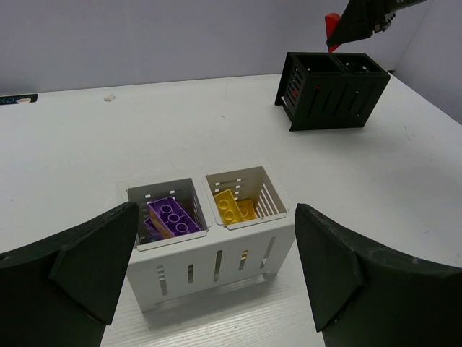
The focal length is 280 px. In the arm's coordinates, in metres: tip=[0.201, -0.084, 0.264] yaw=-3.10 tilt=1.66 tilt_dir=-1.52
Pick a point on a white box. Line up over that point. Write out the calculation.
White box: pixel (174, 267)
Spot straight below the gripper: (197, 343)
Offset right in the image ≈ -0.030 m
Offset up in the image ≈ 0.043 m
Image right, in the arm's axes = (cos(yaw), sin(yaw)) = (cos(-3.10), sin(-3.10)) = (-0.999, -0.042)
Image up, in the arm's axes = (-sin(yaw), cos(yaw)) = (0.042, -0.999)
Move = offset right × image right + offset up × image up = -0.030 × (-0.999, -0.042) + 0.043 × (0.042, -0.999) = (0.032, -0.042) m
Target = tip + move = (0.201, -0.084) + (0.032, -0.042) = (0.233, -0.126) m
Length of the move = √(0.032² + (-0.042)²) = 0.053 m
Already lined up (within 0.02 m)? 0.053 ≥ 0.02, so no
